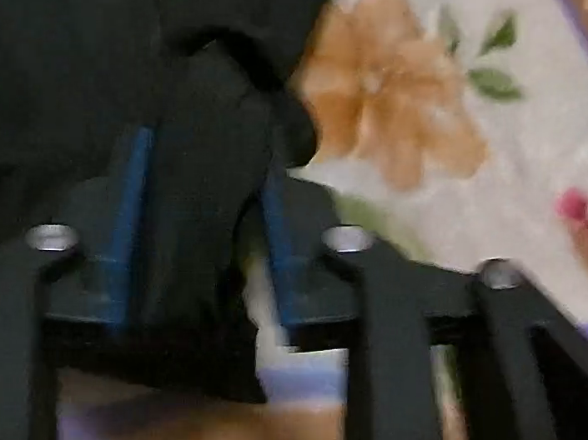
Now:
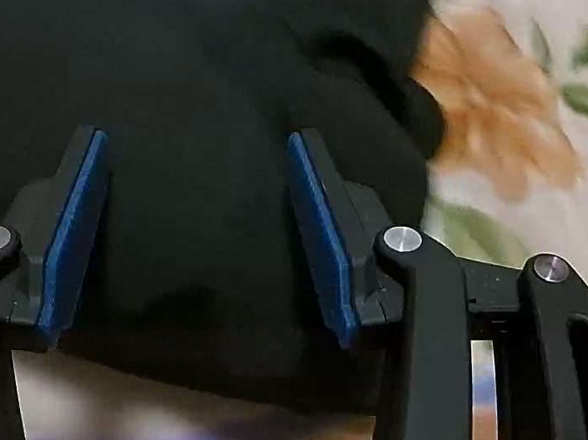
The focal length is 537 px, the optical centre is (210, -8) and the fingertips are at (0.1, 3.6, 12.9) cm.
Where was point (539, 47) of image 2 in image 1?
[445, 30]
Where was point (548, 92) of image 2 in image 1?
[452, 75]
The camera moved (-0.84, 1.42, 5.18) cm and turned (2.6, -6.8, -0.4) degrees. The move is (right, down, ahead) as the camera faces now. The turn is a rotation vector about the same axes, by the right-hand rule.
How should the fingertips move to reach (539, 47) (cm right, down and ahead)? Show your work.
In image 1: (445, 30)
Lens distortion: too large to triangulate
Depth ≈ 28.6 cm
Right of the camera ≈ 20.4 cm
Down from the camera ≈ 3.4 cm
Offset = (right, down, depth) - fingertips = (20.4, 3.4, 28.6) - (0.1, 3.6, 12.9) = (20.3, -0.2, 15.7) cm
Would the fingertips close on that exact spot? no
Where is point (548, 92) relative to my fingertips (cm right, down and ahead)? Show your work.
In image 1: (452, 75)
Lens distortion: too large to triangulate
Depth ≈ 25.8 cm
Right of the camera ≈ 19.3 cm
Down from the camera ≈ 5.7 cm
Offset = (right, down, depth) - fingertips = (19.3, 5.7, 25.8) - (0.1, 3.6, 12.9) = (19.2, 2.1, 12.9) cm
Would the fingertips close on that exact spot? no
